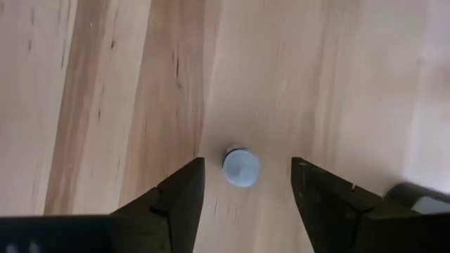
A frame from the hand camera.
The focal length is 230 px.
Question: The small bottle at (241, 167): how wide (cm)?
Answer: 1.9

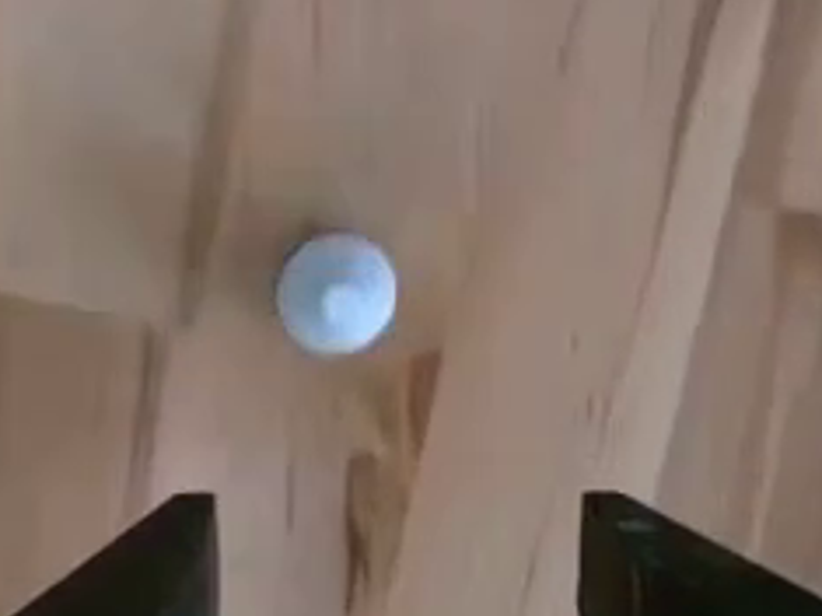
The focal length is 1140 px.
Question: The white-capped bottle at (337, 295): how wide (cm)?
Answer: 1.9

